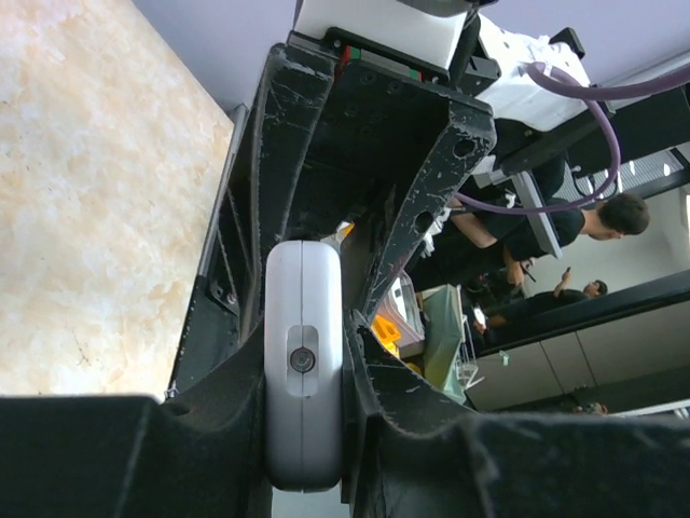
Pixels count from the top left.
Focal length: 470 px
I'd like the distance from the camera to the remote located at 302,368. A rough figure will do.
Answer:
10 cm
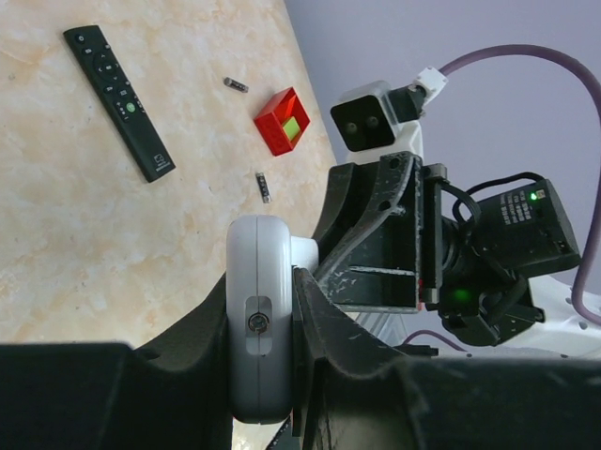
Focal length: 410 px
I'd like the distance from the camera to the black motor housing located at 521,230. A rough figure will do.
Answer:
29 cm
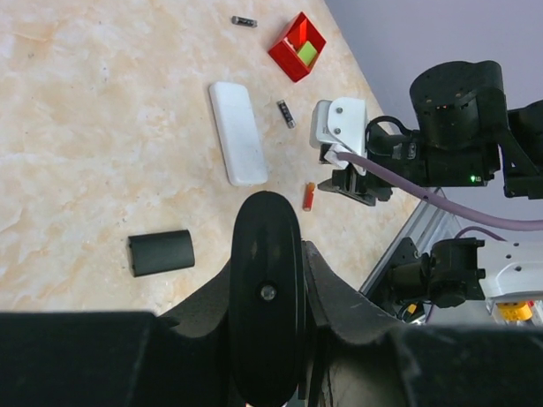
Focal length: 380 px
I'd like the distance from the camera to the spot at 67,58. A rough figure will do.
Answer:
37 cm
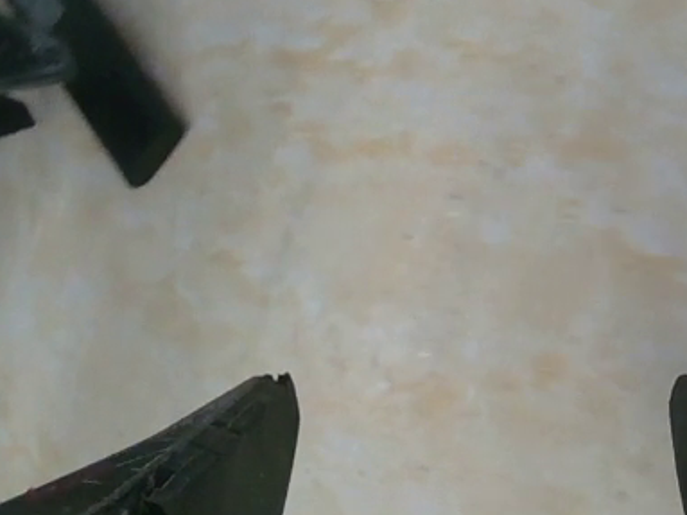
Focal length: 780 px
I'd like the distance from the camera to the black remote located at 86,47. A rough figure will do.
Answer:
39 cm
